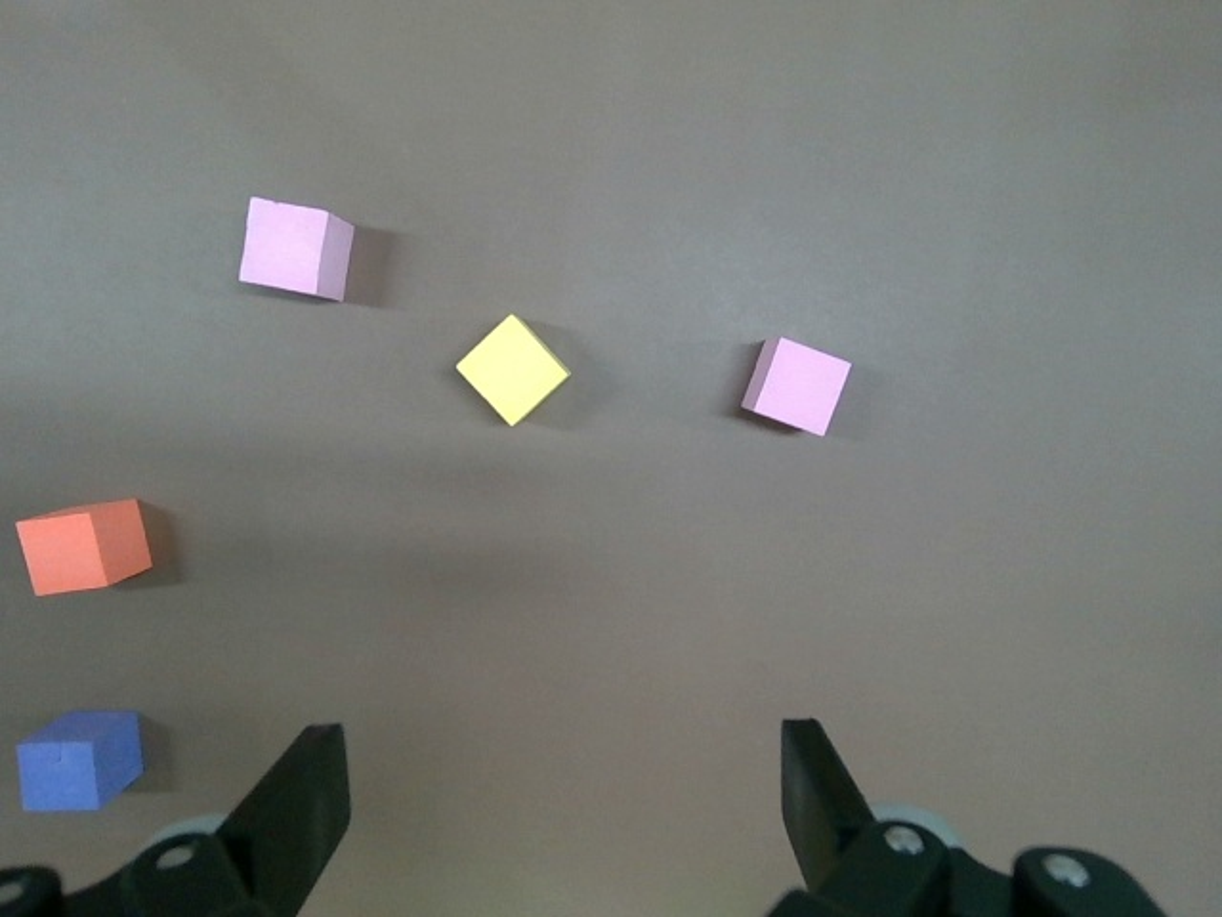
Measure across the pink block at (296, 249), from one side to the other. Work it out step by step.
True span ~ 6.3 cm
Edges: (289, 290), (304, 207)
Span in the image = sqrt((304 - 289)**2 + (290 - 207)**2) = 84 px
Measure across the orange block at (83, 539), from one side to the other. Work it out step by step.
True span ~ 6.4 cm
Edges: (76, 509), (95, 586)
Span in the image = sqrt((95 - 76)**2 + (586 - 509)**2) = 79 px
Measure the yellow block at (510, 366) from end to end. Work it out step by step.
True span ~ 6.4 cm
Edges: (483, 338), (541, 399)
Span in the image = sqrt((541 - 483)**2 + (399 - 338)**2) = 84 px
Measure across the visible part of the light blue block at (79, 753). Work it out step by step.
True span ~ 8.5 cm
Edges: (77, 711), (83, 808)
Span in the image = sqrt((83 - 77)**2 + (808 - 711)**2) = 97 px
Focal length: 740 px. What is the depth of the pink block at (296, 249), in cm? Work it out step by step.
Distance from the camera = focal length * true span / span in the image = 740 * 6.3 / 84 = 55.5 cm
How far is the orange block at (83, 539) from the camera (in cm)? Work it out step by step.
Distance from the camera = focal length * true span / span in the image = 740 * 6.4 / 79 = 59.9 cm
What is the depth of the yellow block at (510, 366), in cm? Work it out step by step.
Distance from the camera = focal length * true span / span in the image = 740 * 6.4 / 84 = 56.4 cm
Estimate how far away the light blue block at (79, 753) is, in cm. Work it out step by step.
Distance from the camera = focal length * true span / span in the image = 740 * 8.5 / 97 = 64.8 cm
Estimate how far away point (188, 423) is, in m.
0.630
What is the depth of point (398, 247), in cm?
61.3
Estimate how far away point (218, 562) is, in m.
0.646
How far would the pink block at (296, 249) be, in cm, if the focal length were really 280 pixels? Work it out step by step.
Distance from the camera = focal length * true span / span in the image = 280 * 6.3 / 84 = 21.0 cm
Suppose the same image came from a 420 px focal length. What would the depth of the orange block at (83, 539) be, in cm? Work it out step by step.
Distance from the camera = focal length * true span / span in the image = 420 * 6.4 / 79 = 34.0 cm
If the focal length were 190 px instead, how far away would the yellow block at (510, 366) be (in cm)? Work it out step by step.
Distance from the camera = focal length * true span / span in the image = 190 * 6.4 / 84 = 14.5 cm
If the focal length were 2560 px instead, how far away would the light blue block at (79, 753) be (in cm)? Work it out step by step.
Distance from the camera = focal length * true span / span in the image = 2560 * 8.5 / 97 = 224.3 cm
